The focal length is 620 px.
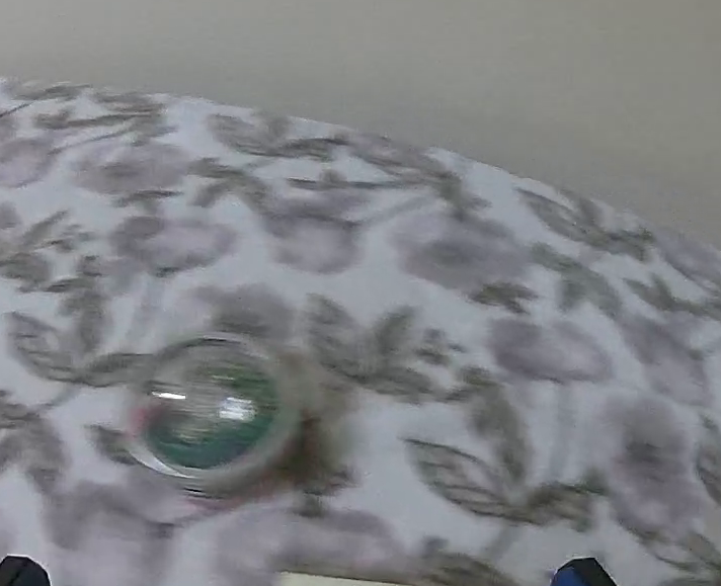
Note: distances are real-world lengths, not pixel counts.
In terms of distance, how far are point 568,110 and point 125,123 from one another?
11.72 inches

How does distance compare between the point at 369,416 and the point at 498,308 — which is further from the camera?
the point at 498,308

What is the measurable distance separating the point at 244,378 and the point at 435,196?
186 mm

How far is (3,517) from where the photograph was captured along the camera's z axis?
21.7 centimetres

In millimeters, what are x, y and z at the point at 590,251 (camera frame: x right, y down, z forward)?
(141, -28, 363)

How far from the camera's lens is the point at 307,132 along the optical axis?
41.0 cm

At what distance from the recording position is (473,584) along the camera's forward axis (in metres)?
0.226

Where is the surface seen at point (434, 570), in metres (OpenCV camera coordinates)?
(0.031, 0.109, 0.228)

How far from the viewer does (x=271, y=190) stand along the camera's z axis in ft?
1.201

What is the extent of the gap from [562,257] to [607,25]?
0.148m

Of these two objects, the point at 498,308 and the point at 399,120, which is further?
the point at 399,120

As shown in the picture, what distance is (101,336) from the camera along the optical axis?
0.285 m

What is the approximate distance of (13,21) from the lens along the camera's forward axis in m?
0.429

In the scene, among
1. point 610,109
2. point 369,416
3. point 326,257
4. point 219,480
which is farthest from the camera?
point 610,109

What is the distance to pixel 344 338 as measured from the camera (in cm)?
29.9

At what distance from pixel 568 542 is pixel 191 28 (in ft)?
1.304

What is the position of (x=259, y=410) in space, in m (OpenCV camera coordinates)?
(-0.039, 0.045, 0.236)

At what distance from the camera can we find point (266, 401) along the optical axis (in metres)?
0.238

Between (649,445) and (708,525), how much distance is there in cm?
5.1

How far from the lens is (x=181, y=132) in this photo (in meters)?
0.401

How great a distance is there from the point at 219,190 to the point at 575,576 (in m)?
0.311

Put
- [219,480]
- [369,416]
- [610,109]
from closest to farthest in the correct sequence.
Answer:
[219,480]
[369,416]
[610,109]

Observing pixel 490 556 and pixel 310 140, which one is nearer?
pixel 490 556
